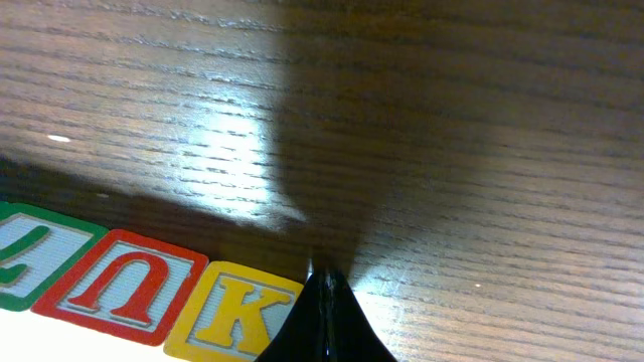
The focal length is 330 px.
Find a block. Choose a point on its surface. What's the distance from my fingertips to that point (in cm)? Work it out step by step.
Where the fingertips would meet: pixel (318, 299), depth ≈ 9.5 cm
Block: pixel (119, 295), depth ≈ 8.3 cm
Forward = object depth - fingertip depth = 8.3 - 9.5 = -1.2 cm
Right of the fingertips ≈ -5.1 cm
Down from the fingertips ≈ -0.5 cm
Distance = sqrt(forward^2 + right^2 + down^2) = sqrt((-1.2)^2 + (-5.1)^2 + (-0.5)^2) = 5.3 cm
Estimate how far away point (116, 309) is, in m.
0.080
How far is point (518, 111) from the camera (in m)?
0.067
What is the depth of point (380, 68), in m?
0.066
